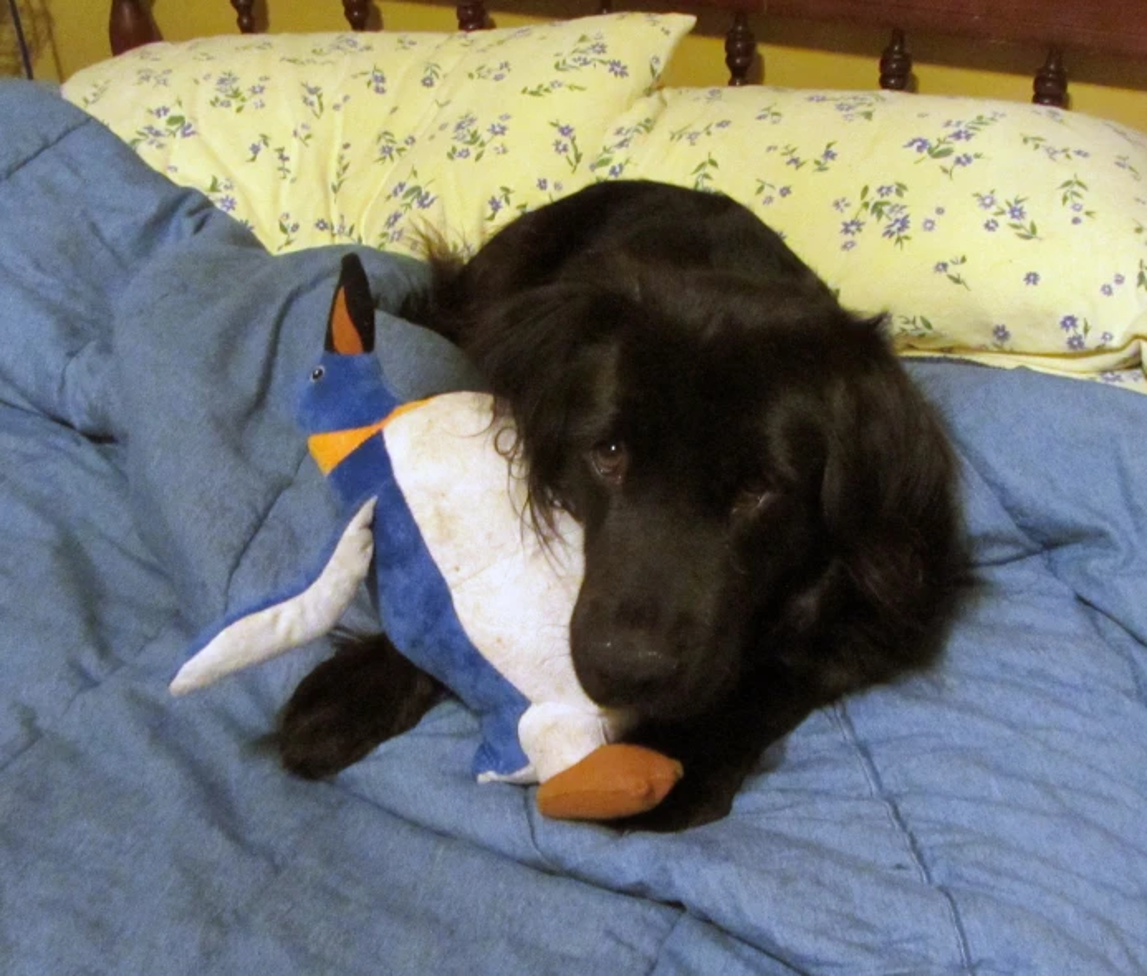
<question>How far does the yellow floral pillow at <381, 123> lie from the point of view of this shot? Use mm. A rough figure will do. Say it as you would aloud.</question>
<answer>One thousand six hundred ninety-one millimetres.</answer>
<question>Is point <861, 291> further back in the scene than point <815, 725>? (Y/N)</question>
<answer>Y.</answer>
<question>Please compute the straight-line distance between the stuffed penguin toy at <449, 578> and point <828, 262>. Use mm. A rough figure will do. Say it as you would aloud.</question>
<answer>Five hundred seventy-two millimetres.</answer>
